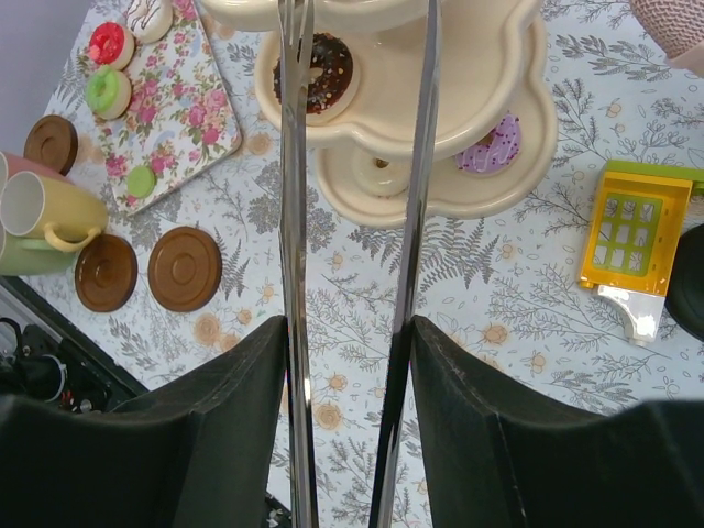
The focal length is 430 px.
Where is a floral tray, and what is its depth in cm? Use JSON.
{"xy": [177, 127], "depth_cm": 58.2}
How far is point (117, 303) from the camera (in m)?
0.583
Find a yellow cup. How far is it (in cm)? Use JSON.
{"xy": [40, 208], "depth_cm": 54.2}
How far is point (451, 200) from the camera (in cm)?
43.4
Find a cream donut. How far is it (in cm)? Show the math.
Position in the image: (150, 17)
Opposite edges: (127, 22), (172, 22)
Size in pixels = 172 - 127 = 45 px
Physical size ≈ 6.4 cm
Distance from the camera = focal length * physical size / size in pixels = 430 * 6.4 / 45 = 61.2 cm
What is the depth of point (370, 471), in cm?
44.6
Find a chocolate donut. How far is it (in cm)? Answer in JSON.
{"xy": [331, 90], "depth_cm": 32.0}
